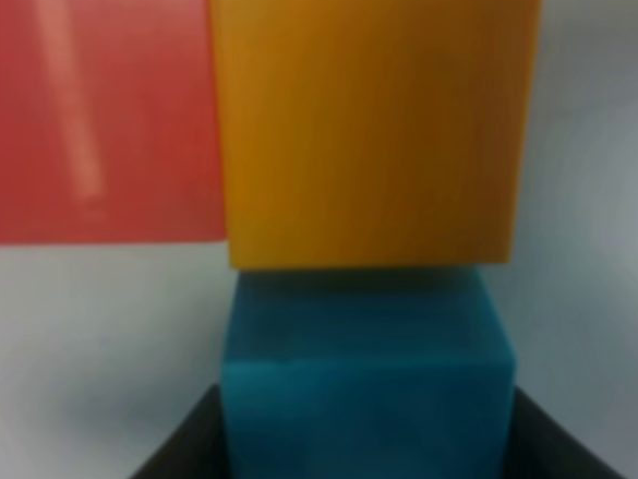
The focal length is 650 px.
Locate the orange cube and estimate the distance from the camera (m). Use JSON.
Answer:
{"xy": [371, 126], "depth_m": 0.089}

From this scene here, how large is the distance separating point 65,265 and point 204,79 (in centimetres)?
5.1

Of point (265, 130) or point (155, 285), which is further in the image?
point (155, 285)

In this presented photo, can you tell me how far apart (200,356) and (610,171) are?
0.090m

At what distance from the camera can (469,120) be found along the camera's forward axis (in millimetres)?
90

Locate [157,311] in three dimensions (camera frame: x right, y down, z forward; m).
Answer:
(-0.033, 0.015, 0.135)

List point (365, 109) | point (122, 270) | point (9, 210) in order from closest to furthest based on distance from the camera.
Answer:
point (365, 109), point (9, 210), point (122, 270)

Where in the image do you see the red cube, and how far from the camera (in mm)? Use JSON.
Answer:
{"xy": [88, 115], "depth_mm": 105}

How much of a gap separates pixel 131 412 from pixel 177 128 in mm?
66

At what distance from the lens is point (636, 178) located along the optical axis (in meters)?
0.129

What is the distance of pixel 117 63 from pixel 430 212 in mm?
53

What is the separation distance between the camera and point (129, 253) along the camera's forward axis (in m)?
0.130

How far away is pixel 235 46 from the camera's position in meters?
0.085

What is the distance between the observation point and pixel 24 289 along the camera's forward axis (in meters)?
0.131

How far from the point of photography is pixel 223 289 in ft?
0.441

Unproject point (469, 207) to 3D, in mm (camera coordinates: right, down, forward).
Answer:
(21, -4, 93)

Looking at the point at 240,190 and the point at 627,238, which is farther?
the point at 627,238

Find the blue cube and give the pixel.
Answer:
(362,386)

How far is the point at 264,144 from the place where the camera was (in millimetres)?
90

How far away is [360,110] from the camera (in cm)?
8.9
